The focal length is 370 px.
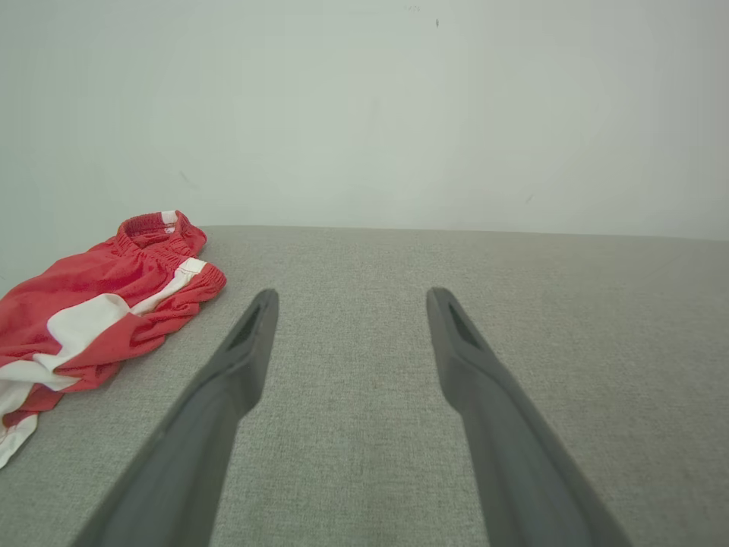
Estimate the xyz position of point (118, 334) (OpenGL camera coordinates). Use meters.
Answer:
(-0.165, -0.041, -0.233)

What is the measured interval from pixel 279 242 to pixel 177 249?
0.119 meters

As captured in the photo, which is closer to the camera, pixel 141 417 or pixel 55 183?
pixel 141 417

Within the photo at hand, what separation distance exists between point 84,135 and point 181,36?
9.41 inches

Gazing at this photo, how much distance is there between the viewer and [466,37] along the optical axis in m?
0.532

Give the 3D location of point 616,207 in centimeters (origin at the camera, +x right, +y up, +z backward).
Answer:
(43.2, 11.2, -63.9)

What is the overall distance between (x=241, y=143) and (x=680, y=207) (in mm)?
750

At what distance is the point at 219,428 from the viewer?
0.068m

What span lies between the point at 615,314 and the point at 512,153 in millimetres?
373

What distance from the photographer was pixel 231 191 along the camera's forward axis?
62.8 cm

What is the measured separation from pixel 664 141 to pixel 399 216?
433 millimetres

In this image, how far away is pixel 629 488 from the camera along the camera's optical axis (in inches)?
7.32

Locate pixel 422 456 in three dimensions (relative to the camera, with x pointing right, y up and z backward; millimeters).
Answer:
(32, -101, -198)

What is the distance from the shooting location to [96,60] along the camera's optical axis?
541 millimetres

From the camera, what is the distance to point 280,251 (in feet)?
1.328

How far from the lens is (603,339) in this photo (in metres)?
0.279

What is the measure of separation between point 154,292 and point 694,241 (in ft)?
2.035

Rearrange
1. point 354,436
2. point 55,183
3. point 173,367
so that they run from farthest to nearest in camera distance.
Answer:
point 55,183 → point 173,367 → point 354,436

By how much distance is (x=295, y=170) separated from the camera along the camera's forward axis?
0.614 m

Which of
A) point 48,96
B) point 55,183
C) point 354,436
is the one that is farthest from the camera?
point 55,183

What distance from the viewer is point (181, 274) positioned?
301mm

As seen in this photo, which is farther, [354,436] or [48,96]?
[48,96]

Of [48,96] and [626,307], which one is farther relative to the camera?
[48,96]
